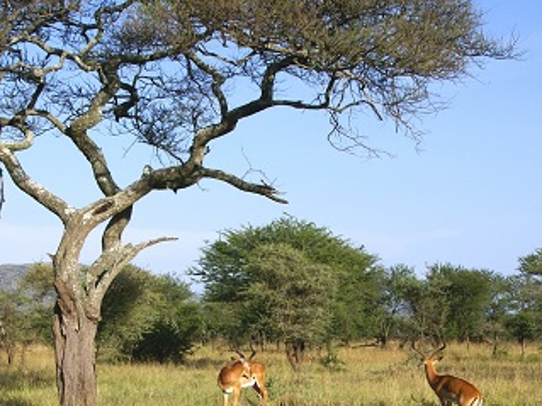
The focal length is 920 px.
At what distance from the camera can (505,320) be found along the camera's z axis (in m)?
39.3

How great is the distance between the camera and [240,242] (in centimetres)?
3212

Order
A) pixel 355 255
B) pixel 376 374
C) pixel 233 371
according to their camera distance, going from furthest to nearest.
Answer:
pixel 355 255
pixel 376 374
pixel 233 371

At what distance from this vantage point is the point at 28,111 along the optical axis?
14.3 m

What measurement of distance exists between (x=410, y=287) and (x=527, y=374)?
17077 millimetres

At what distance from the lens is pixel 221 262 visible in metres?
31.0

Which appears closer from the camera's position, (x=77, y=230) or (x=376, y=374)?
(x=77, y=230)

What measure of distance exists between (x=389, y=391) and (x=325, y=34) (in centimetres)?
554

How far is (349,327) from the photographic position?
110ft

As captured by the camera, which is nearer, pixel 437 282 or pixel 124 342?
pixel 124 342

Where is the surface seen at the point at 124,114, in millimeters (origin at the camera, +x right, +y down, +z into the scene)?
(-2549, -1545, 15850)

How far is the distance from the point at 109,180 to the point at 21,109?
84.6 inches

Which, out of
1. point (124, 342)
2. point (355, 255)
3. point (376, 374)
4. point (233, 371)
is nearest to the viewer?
point (233, 371)

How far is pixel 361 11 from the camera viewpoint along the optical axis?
13840 mm

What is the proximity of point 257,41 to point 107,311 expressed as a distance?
13.9m

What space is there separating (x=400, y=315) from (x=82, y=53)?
25878 millimetres

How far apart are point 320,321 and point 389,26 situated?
13.5 meters

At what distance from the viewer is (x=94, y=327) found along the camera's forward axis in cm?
1355

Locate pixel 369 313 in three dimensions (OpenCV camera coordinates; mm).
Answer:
(3942, 4455, 37599)

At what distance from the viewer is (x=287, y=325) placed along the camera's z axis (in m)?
25.4

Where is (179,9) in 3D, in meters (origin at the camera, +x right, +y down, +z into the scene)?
(-1.36, -2.88, 13.53)

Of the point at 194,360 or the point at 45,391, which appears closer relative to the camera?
the point at 45,391

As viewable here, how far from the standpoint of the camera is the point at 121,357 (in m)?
26.4
